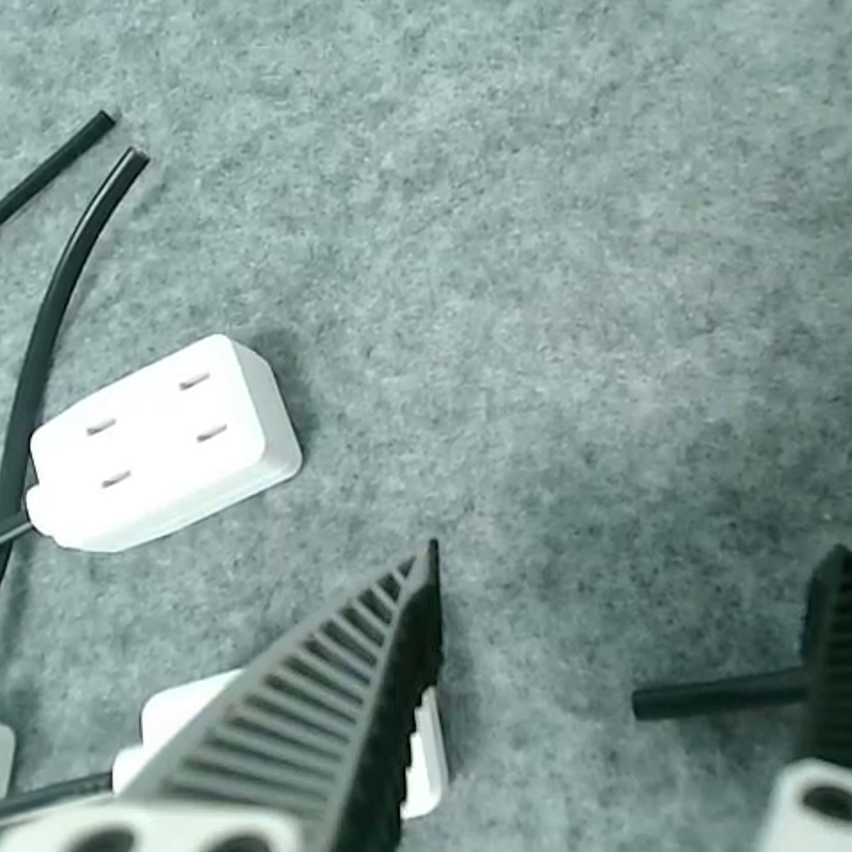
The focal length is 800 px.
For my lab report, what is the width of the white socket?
Maybe 33 mm.
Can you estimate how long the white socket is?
About 57 mm, I think.
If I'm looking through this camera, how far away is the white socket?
161 mm.
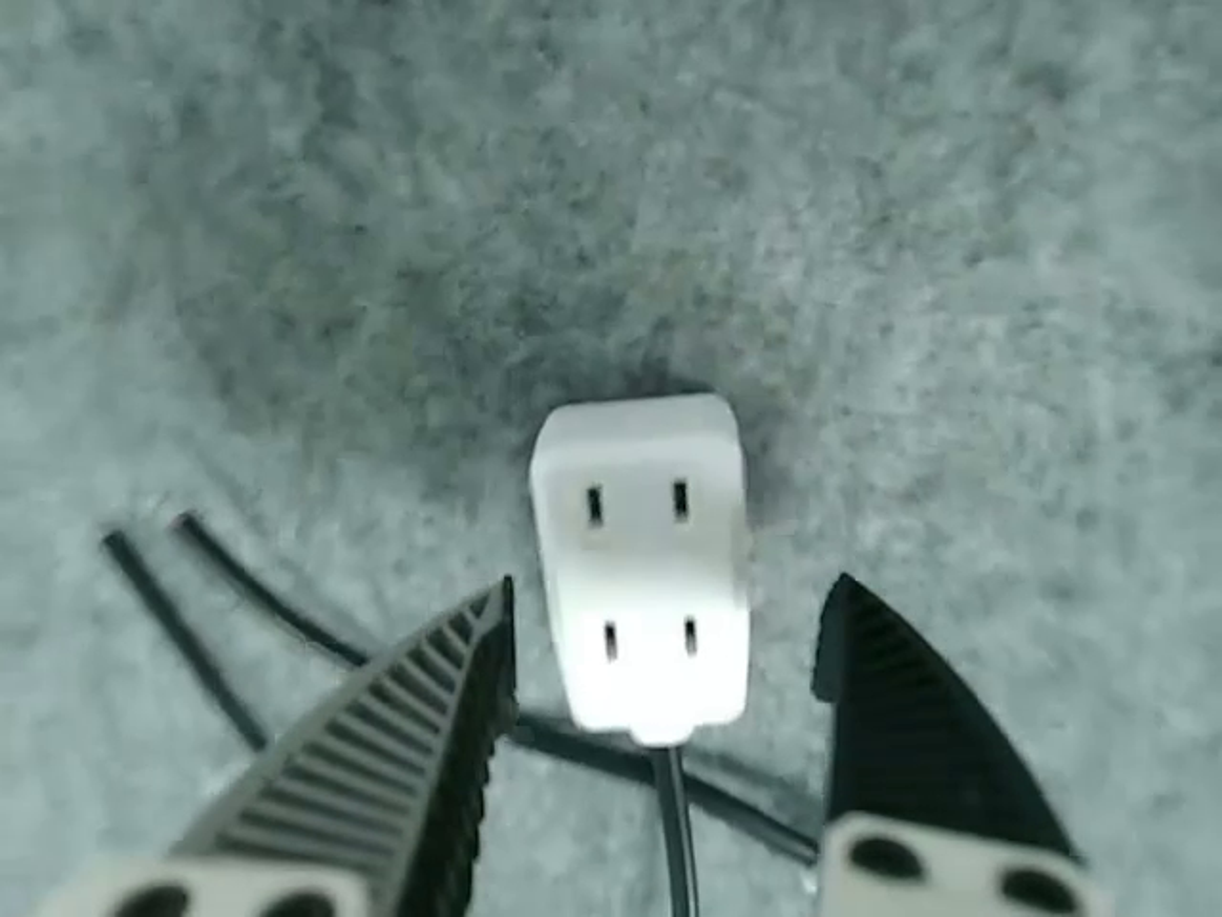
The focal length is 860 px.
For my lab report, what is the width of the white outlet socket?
Maybe 28 mm.
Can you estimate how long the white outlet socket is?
About 55 mm, I think.
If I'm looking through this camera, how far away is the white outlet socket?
121 mm.
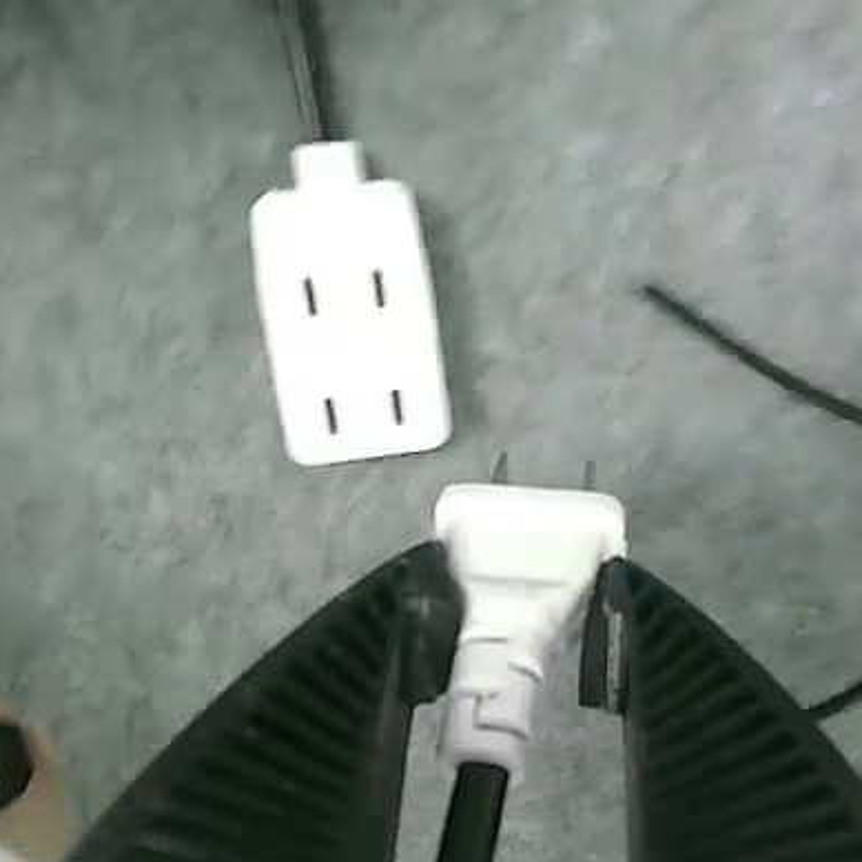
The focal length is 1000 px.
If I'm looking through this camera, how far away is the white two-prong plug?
125 mm.
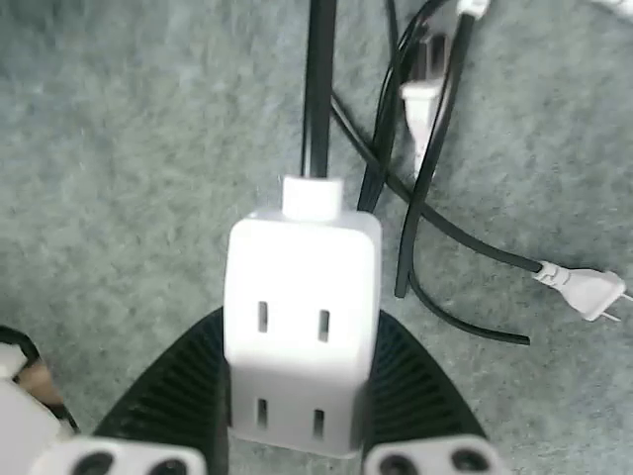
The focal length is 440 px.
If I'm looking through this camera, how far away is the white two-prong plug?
212 mm.
